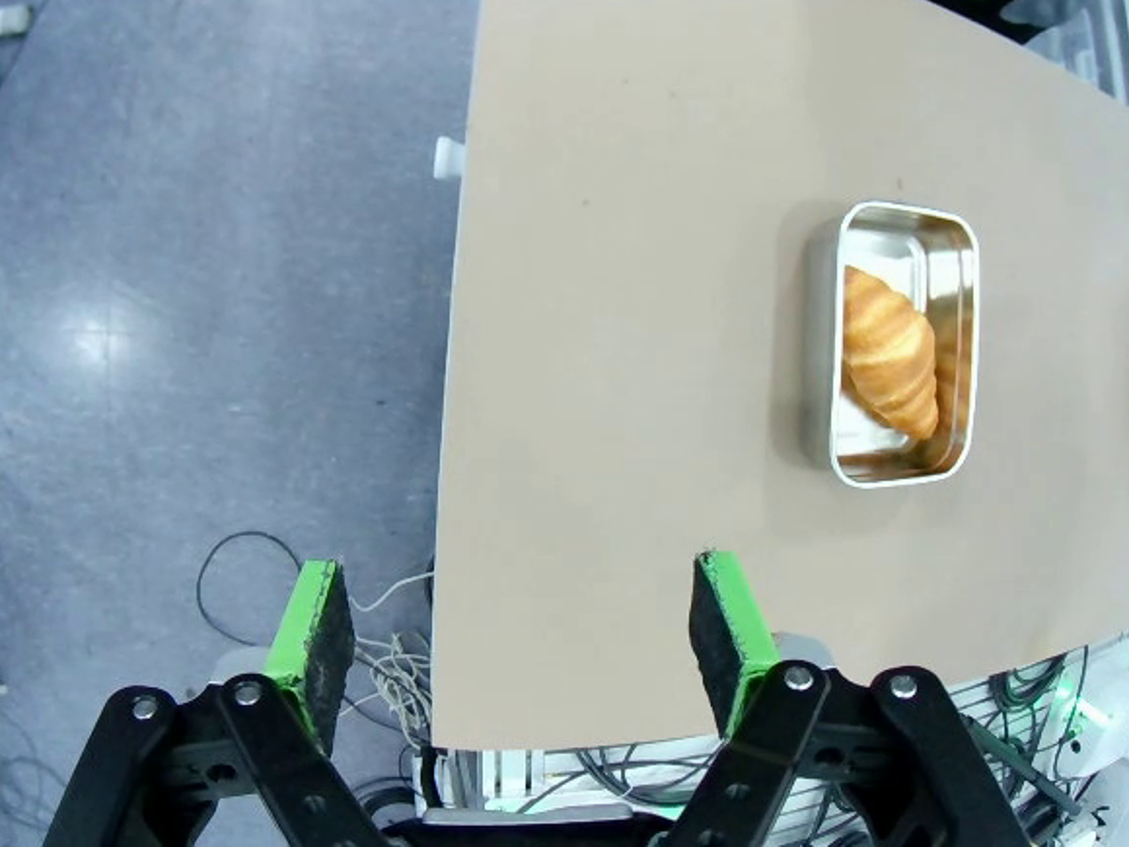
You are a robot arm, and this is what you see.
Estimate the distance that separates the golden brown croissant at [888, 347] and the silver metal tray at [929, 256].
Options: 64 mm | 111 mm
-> 111 mm
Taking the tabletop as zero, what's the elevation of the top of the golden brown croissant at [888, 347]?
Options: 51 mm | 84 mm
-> 51 mm
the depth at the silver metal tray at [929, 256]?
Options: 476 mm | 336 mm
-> 476 mm
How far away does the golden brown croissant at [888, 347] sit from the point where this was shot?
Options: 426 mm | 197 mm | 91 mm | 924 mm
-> 426 mm
